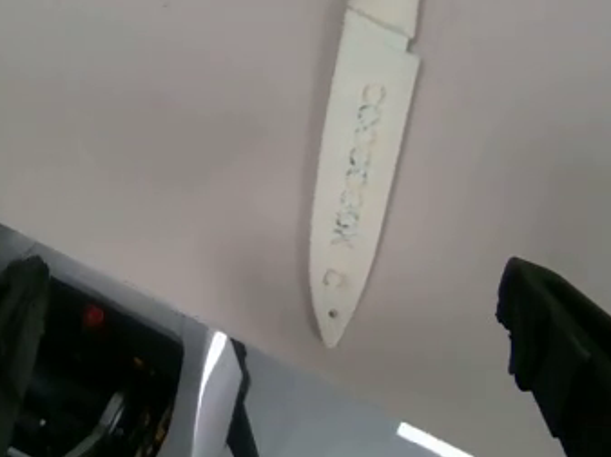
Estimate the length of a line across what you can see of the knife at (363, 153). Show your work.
Real size ≈ 2.6 cm
Opposite edges: (322, 145), (398, 160)
Size in the image = √((398 - 322)² + (160 - 145)²) = 77 px
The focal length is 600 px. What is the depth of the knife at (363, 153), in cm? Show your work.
Distance from the camera = focal length · real size / size in the image = 600 · 2.6 / 77 = 20.3 cm
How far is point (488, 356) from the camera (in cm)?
20.8
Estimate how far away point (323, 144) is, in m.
0.193
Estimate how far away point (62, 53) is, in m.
0.195
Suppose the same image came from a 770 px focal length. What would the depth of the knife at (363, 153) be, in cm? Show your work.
Distance from the camera = focal length · real size / size in the image = 770 · 2.6 / 77 = 26.0 cm
